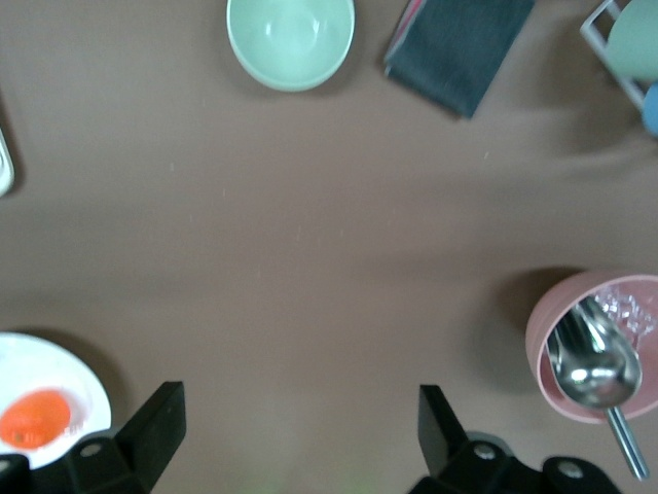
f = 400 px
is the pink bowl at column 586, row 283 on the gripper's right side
Yes.
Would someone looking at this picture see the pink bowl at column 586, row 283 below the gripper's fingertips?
No.
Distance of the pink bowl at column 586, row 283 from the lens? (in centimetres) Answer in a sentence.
Looking through the camera, the pink bowl at column 586, row 283 is about 45.8 centimetres away.
